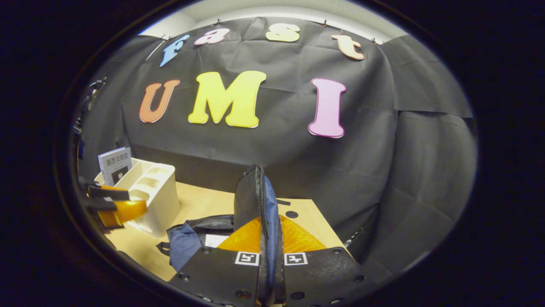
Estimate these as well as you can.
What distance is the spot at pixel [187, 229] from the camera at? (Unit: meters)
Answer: 0.313 meters
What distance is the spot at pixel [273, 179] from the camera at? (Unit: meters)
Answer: 0.641 meters
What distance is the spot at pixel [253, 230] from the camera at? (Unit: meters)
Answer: 0.106 meters
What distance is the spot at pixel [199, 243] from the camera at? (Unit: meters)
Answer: 0.289 meters
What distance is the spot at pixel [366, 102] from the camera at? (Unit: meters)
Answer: 0.487 meters
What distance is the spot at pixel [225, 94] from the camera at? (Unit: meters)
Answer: 0.541 meters
